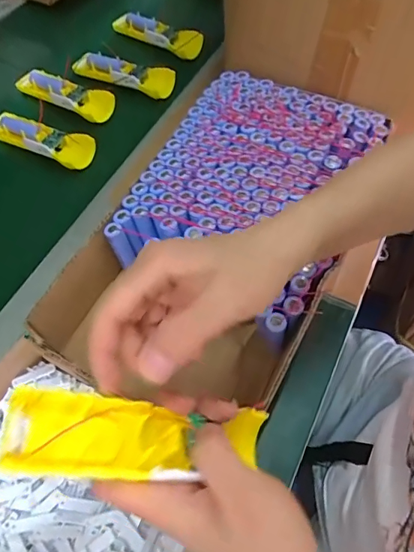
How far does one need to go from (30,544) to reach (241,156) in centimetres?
41.1

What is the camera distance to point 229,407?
26.8cm

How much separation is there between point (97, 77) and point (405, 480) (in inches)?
25.10

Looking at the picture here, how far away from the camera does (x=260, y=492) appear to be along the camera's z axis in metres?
0.221

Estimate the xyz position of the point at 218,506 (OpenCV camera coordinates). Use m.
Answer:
(0.006, 0.117, 0.217)

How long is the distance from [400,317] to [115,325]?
79.0 cm

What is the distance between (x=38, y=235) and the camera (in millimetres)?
869

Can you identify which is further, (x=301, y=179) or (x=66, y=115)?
(x=66, y=115)

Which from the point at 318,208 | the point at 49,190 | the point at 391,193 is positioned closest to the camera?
the point at 318,208

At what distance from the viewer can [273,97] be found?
513 millimetres

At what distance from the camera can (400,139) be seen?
1.082 feet

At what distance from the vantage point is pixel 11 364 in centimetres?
37.6

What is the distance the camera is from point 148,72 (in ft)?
2.029

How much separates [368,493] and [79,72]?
66.1 centimetres

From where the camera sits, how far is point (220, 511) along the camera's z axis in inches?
8.51

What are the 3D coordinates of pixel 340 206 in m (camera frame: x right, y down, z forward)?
(0.090, -0.046, 0.286)

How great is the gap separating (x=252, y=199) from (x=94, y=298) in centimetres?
19.8

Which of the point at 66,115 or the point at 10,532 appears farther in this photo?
the point at 66,115

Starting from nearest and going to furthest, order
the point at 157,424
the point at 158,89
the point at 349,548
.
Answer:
the point at 157,424, the point at 349,548, the point at 158,89

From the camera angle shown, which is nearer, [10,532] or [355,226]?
[355,226]

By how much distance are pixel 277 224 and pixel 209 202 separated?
17.8cm

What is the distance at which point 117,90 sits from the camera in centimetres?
61.5

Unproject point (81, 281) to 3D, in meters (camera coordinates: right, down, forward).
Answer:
(-0.130, 0.006, 0.444)
